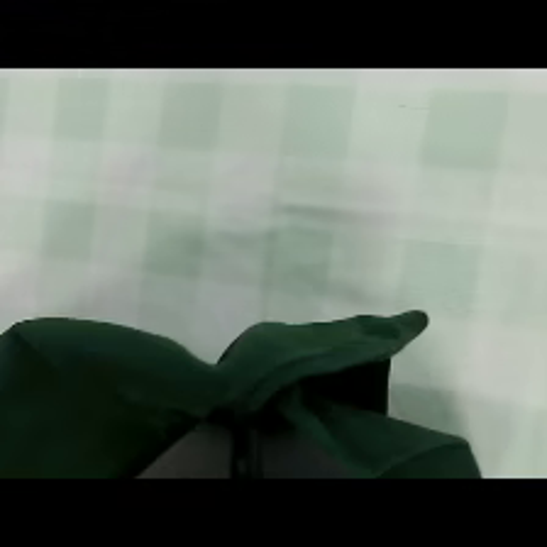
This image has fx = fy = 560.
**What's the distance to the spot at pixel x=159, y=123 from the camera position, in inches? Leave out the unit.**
13.5

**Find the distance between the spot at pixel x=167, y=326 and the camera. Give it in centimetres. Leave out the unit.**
34.8

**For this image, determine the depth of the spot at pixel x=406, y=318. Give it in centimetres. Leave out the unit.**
30.2

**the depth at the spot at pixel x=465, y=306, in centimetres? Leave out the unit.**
29.3

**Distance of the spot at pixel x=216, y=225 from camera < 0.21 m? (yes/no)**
No

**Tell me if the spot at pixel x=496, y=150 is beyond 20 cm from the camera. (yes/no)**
Yes

